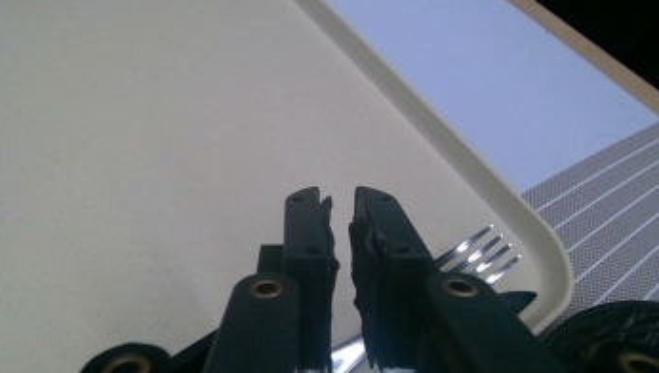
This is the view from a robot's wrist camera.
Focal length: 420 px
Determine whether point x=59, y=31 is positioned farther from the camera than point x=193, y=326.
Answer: Yes
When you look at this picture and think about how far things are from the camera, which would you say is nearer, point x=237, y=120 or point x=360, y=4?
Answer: point x=237, y=120
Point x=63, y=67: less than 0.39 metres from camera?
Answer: Yes
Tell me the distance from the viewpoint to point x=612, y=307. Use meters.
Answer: 0.177
